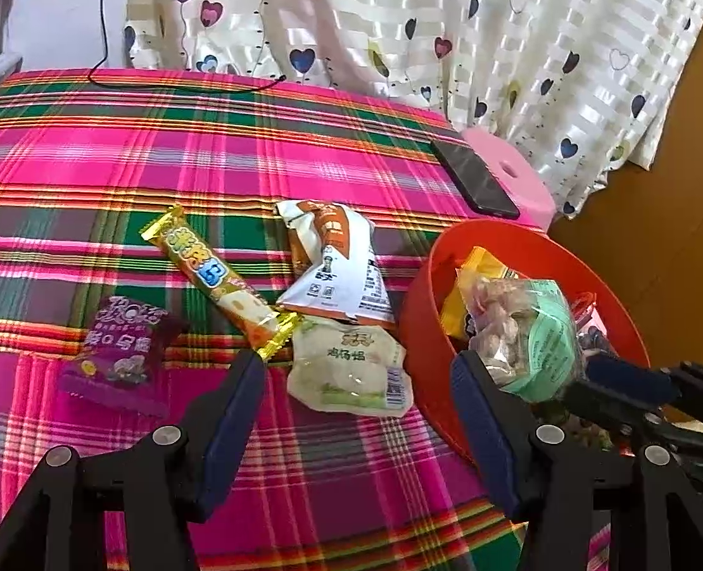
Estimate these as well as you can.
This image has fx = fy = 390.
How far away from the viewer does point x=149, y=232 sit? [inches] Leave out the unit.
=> 10.1
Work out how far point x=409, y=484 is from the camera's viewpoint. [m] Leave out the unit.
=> 0.199
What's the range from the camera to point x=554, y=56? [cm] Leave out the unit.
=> 64.6
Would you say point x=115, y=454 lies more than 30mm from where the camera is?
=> yes
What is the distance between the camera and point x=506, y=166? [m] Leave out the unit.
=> 0.736
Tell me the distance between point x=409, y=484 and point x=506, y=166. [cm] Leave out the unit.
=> 70.6
